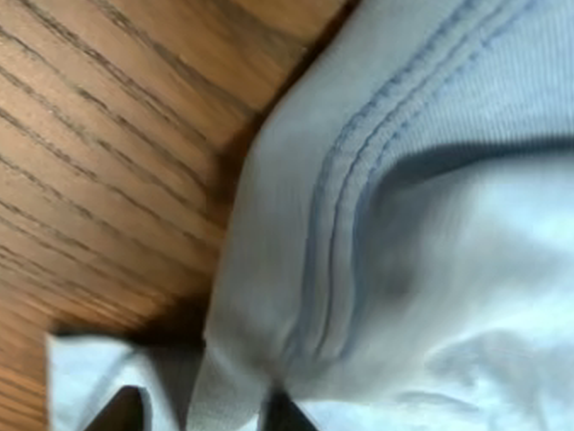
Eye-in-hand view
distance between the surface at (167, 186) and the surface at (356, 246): 4 cm.
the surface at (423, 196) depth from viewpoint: 11 cm.
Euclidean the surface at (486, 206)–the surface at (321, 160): 3 cm.
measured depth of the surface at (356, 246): 12 cm.
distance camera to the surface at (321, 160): 11 cm.
